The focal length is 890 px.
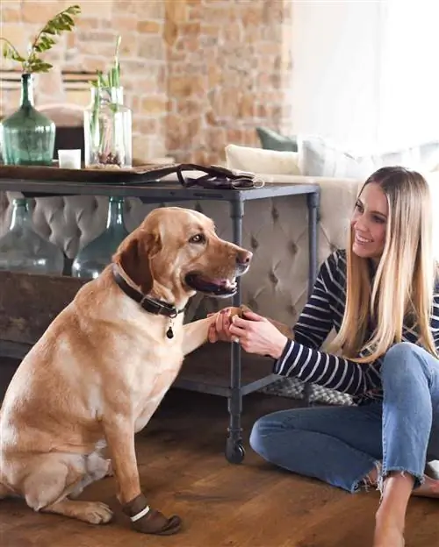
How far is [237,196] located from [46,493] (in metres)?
0.96

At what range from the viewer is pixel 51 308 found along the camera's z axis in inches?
122

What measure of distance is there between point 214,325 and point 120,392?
0.36 metres

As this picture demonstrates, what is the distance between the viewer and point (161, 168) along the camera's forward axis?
9.52 ft

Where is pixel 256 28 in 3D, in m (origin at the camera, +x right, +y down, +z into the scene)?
(0.25, -1.67, 6.08)

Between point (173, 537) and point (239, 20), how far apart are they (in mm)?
4665

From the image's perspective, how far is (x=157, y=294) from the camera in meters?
2.22

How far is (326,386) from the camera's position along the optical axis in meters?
2.37

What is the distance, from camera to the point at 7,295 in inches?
127

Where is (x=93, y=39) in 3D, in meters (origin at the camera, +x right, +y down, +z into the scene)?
(-0.86, -1.59, 6.09)

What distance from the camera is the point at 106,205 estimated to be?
3.45 meters

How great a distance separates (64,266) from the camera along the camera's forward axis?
3.46 meters

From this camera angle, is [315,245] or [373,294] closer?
[373,294]

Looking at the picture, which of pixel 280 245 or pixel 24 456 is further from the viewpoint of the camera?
pixel 280 245

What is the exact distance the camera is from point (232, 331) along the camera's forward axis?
2312 millimetres

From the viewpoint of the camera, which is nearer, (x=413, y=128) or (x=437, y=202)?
(x=437, y=202)

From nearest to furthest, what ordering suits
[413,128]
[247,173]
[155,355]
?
[155,355] < [247,173] < [413,128]

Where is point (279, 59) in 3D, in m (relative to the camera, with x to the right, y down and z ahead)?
(0.40, -1.44, 6.02)

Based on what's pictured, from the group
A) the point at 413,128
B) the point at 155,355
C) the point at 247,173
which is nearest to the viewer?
the point at 155,355

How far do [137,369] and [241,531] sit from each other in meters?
0.47

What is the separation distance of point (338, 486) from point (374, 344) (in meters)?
0.43

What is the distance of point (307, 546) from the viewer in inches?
83.4

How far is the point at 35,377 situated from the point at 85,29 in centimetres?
428
